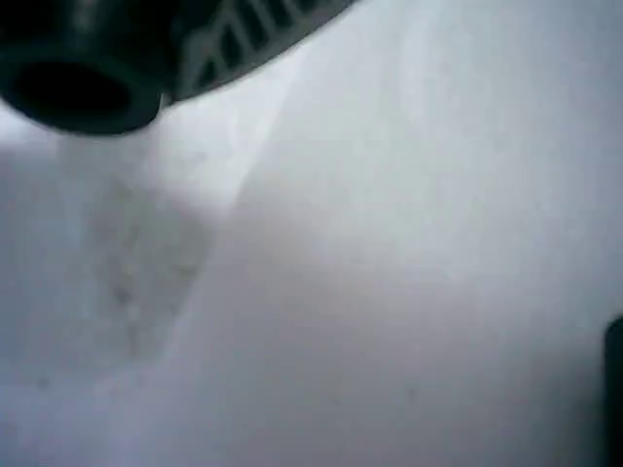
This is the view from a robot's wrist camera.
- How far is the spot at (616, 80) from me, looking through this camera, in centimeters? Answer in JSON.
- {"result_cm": 12.5}
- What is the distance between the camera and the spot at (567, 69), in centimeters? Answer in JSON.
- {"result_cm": 12.5}
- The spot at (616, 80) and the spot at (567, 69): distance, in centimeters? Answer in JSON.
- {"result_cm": 1.5}
